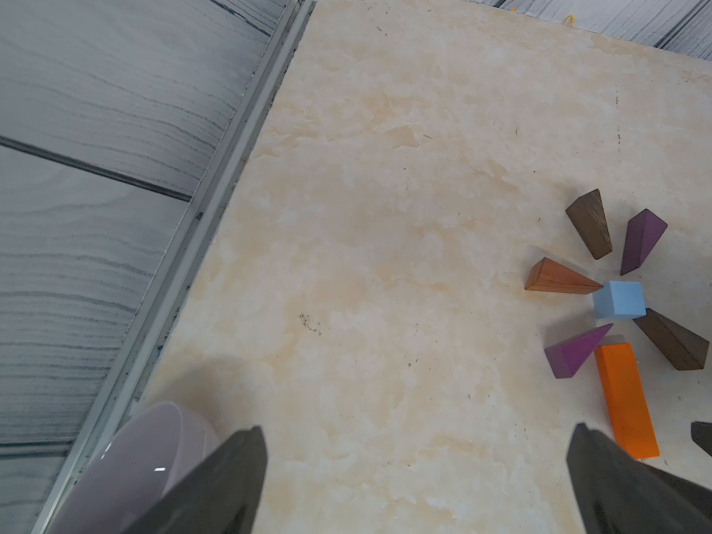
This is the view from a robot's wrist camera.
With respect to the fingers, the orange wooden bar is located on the right.
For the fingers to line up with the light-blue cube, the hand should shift 19.0 cm to the right.
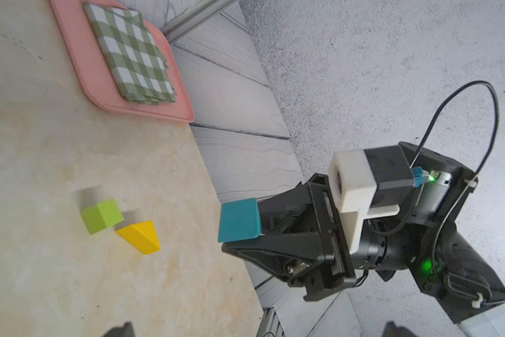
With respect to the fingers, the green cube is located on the left.
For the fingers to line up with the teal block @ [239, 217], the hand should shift 0.8 cm to the left.
